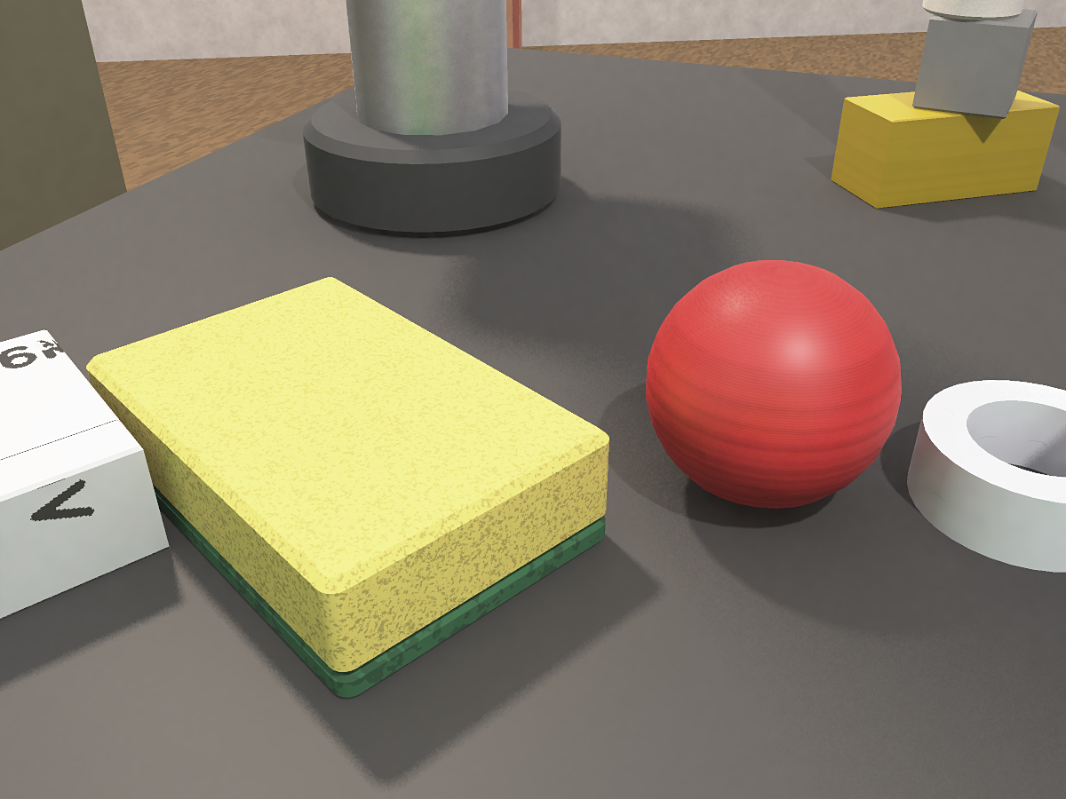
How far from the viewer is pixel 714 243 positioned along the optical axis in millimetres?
373

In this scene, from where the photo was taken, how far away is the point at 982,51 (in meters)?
0.375

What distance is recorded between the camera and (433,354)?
0.239m

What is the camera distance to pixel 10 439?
21.0 centimetres

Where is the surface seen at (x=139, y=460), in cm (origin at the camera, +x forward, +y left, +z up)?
(20.9, 8.5, -1.3)

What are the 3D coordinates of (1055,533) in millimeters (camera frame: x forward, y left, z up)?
(210, -114, -29)

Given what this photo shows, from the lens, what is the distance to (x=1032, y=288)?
0.338 meters

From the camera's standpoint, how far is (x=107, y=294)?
338mm

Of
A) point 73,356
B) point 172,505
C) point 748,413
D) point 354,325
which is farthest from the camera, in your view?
point 73,356

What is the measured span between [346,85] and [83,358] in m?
2.929

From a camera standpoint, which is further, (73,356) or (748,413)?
(73,356)

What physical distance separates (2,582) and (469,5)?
0.256 metres

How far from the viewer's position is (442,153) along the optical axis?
1.185ft

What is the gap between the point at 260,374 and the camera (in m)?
0.232

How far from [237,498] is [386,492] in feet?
0.097

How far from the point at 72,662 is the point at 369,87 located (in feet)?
0.829

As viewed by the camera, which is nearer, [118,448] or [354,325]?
[118,448]
